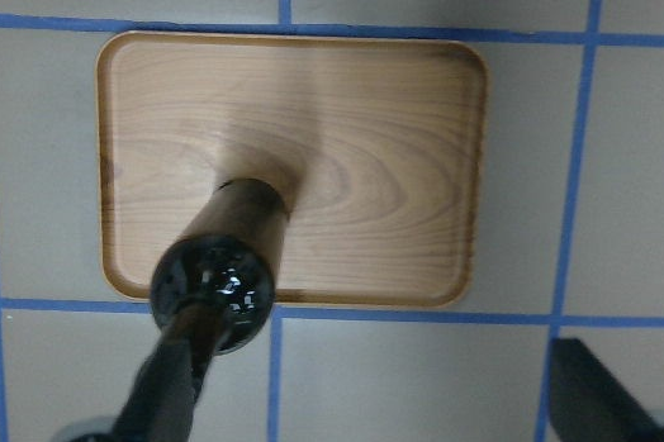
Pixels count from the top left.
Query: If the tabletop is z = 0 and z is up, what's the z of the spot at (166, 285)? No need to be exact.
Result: 16 cm
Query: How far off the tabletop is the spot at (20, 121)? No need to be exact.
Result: 0 cm
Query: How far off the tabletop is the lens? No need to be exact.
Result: 47 cm
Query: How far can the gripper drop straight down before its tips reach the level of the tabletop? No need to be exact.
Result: 33 cm
